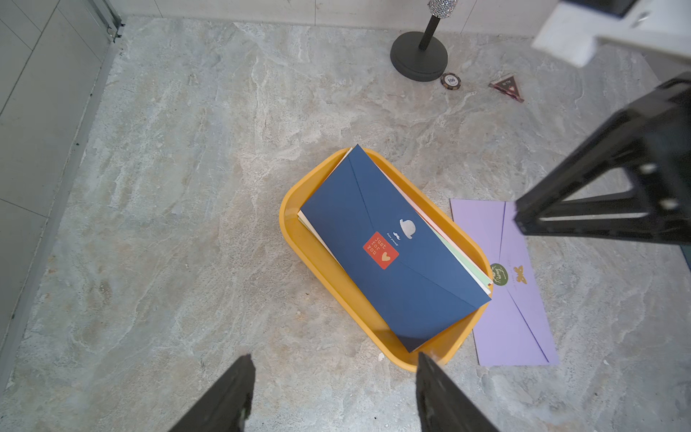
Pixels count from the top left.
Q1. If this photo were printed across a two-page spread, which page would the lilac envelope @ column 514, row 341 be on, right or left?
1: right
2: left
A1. 1

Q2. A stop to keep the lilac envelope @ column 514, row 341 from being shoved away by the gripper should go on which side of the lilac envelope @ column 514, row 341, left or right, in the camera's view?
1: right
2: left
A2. 1

